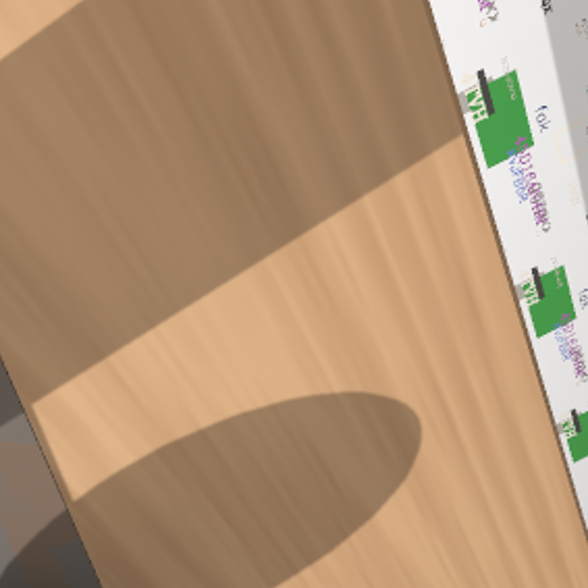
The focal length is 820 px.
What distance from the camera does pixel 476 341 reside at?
223 mm

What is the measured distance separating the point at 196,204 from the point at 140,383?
0.048m

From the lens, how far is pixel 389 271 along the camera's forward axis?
0.206 meters

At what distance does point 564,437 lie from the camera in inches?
55.77

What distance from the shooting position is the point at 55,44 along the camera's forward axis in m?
0.166

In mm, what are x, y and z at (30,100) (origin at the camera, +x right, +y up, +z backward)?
(-51, 36, -170)

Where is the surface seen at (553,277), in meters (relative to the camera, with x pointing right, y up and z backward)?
(0.398, 0.026, -1.244)

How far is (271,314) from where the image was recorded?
0.204 metres

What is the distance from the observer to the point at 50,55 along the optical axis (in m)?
0.167

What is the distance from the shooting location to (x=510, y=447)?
245 mm

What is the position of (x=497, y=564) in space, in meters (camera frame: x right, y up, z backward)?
(0.070, -0.093, -0.271)

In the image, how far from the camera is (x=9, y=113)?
17.0 centimetres

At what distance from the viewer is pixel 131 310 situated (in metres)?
0.195
